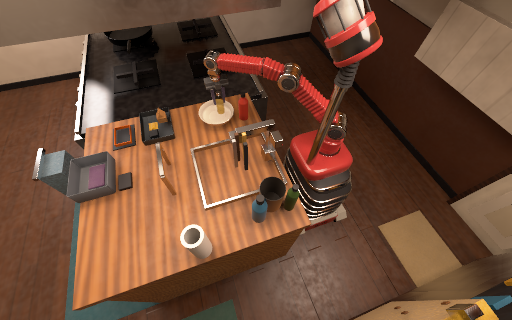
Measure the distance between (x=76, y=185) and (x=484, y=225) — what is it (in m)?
2.943

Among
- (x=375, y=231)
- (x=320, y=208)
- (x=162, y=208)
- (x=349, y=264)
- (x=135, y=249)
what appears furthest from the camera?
(x=375, y=231)

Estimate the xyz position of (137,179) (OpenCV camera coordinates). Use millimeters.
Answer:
(-632, 104, 1197)

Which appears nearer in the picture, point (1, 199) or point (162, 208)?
point (162, 208)

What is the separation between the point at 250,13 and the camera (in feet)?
10.254

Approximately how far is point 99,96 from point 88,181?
0.716m

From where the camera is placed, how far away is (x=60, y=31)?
93.2 centimetres

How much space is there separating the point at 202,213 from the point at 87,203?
579 mm

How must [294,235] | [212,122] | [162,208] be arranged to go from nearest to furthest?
1. [162,208]
2. [294,235]
3. [212,122]

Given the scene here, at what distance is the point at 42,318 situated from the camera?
5.235 ft

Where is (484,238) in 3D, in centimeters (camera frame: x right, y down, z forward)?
(195.8, 67.3, 192.3)

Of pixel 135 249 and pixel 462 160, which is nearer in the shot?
pixel 135 249

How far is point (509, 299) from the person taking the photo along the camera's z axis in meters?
0.825

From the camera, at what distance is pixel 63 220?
77.87 inches

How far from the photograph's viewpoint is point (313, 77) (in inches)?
123.43

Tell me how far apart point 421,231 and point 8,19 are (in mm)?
2888

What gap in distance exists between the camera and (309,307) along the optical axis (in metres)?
1.664

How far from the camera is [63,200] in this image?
6.820 ft

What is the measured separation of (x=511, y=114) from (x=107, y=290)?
2.358m

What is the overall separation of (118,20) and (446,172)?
2.784 metres

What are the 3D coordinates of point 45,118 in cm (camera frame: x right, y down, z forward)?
(-246.0, -48.5, 262.2)

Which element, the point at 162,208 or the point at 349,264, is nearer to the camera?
the point at 162,208

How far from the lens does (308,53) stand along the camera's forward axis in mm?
3451
